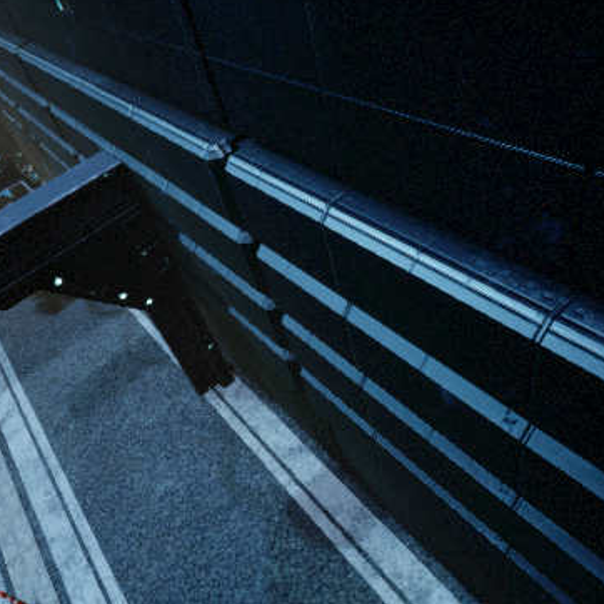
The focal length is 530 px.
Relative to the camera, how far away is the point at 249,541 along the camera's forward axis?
8102 mm

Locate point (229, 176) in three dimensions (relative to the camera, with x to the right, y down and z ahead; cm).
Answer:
(-59, -101, 420)

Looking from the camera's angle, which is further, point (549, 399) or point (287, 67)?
point (287, 67)

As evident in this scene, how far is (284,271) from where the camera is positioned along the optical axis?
15.2 feet

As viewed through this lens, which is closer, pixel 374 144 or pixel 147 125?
pixel 374 144

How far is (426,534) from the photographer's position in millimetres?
7025

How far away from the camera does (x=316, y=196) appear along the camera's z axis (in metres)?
3.55

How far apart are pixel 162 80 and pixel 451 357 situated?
11.3ft

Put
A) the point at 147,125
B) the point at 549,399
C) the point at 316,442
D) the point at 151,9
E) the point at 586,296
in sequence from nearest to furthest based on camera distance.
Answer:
1. the point at 586,296
2. the point at 549,399
3. the point at 151,9
4. the point at 147,125
5. the point at 316,442

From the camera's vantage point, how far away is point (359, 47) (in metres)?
2.54

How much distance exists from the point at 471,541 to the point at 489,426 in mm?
2203

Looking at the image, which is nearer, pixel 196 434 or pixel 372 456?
pixel 372 456

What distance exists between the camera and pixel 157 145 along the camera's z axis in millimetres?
5175

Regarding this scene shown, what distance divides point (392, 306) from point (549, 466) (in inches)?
49.0

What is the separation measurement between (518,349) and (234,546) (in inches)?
265

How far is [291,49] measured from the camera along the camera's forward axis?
2943 millimetres

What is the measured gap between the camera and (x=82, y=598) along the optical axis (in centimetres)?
801

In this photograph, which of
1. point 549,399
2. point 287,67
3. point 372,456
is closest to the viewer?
point 549,399

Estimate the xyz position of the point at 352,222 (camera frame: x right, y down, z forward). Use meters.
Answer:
(0.30, -0.49, 3.31)

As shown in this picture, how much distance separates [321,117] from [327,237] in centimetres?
78

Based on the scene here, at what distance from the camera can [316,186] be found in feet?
11.9

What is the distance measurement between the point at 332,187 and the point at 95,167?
4354 mm

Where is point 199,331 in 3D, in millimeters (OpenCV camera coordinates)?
(-1748, 479, 8898)
